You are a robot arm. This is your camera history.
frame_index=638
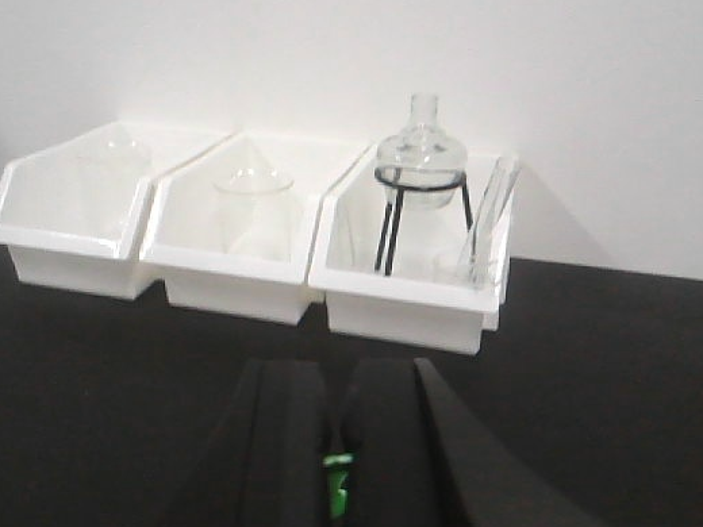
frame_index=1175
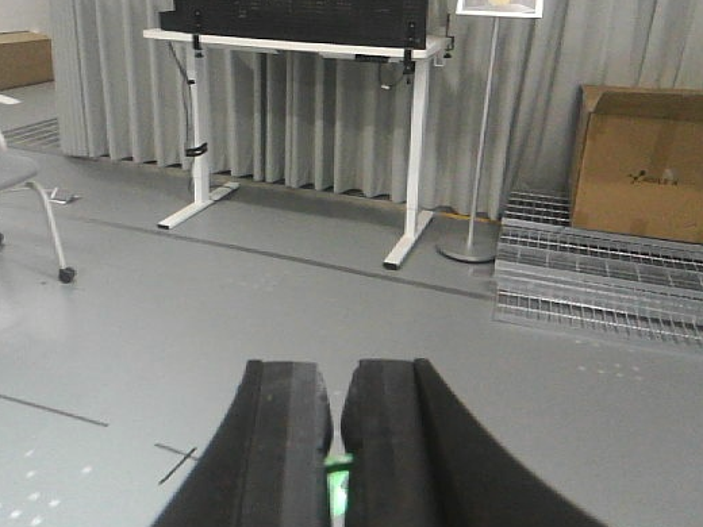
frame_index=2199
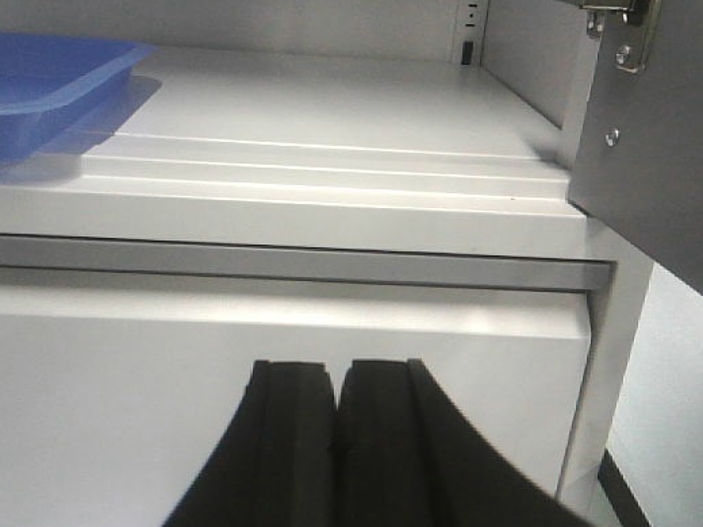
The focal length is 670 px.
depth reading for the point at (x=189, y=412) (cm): 36.4
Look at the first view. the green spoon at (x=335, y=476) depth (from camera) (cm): 9.2
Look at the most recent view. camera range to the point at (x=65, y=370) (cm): 35.1
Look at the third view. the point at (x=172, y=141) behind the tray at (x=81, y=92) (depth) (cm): 5.1
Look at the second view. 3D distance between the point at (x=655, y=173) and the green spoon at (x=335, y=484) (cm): 254.4
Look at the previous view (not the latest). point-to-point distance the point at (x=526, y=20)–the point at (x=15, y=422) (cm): 239.7
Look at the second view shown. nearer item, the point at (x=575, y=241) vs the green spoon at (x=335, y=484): green spoon at (x=335, y=484)
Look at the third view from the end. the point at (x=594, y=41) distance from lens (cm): 62.8
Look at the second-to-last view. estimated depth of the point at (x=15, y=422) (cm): 170.1
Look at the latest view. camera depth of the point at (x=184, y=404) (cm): 36.2
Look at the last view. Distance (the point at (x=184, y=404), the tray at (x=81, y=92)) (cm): 17.1
